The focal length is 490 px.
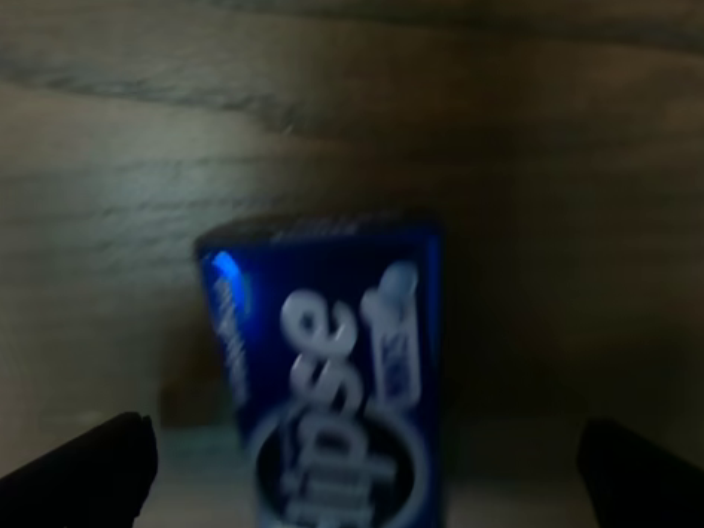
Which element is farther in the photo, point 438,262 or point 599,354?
point 599,354

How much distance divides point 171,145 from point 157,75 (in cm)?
1.3

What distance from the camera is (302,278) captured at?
75mm

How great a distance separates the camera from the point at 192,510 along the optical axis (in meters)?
0.11

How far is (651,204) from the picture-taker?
9.5 centimetres

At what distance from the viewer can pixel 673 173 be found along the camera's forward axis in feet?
0.31

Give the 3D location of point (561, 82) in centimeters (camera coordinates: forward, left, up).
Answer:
(9.0, -4.0, 3.4)

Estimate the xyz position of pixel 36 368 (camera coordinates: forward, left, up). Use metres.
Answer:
(0.105, 0.066, -0.022)

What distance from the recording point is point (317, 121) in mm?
92

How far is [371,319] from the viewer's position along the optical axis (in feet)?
0.25

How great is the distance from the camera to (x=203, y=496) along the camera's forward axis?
112 millimetres

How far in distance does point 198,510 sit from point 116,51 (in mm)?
99

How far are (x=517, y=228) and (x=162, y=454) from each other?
9.1 centimetres

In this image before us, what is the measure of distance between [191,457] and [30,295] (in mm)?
48

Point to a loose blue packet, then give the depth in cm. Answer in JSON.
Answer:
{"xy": [331, 368], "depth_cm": 7.7}

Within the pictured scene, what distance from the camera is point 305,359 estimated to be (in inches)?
3.02

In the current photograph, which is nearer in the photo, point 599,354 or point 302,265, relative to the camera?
point 302,265
